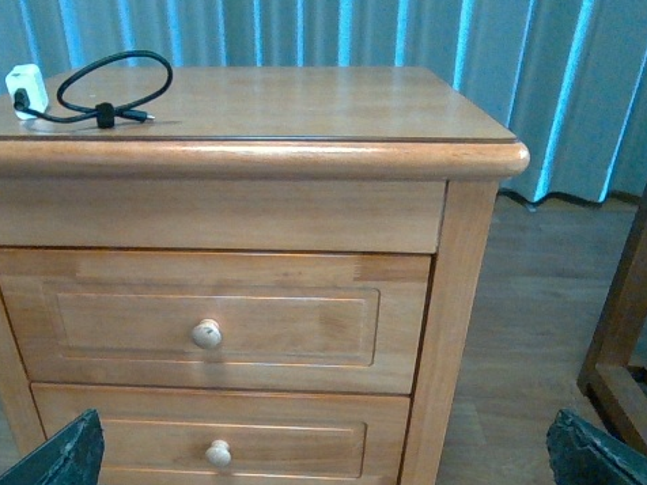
How far are you from the knob located at <205, 334>? Measure from the fingertips. [inches] Digits only.
14.5
